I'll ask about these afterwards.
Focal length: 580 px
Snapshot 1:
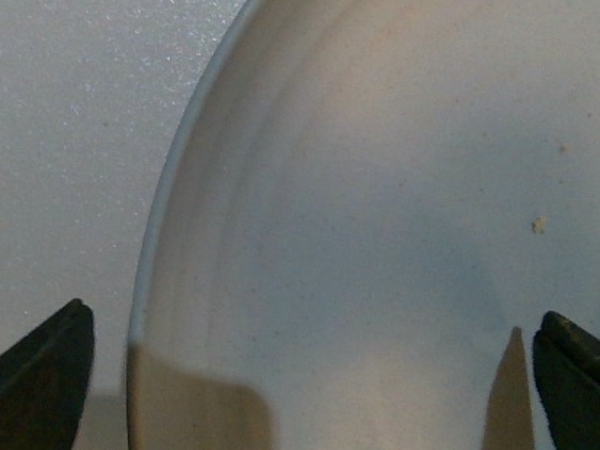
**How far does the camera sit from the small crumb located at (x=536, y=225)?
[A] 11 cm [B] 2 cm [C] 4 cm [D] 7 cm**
A

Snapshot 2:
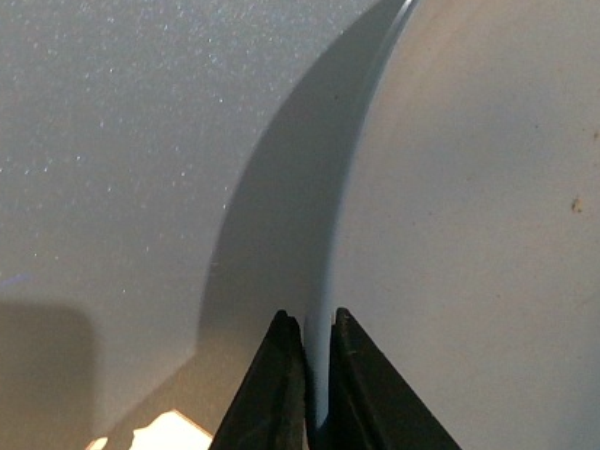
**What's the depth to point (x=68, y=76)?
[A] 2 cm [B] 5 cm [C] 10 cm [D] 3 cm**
C

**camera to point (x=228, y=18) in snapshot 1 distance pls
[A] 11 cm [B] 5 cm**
A

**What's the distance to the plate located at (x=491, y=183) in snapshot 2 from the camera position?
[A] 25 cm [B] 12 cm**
B

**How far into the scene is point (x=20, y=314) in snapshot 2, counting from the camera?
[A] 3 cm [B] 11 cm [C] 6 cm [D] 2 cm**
B

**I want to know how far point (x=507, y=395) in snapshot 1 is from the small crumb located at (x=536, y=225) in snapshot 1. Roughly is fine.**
3 cm

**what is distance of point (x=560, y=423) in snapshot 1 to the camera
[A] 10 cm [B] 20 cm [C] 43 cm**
A

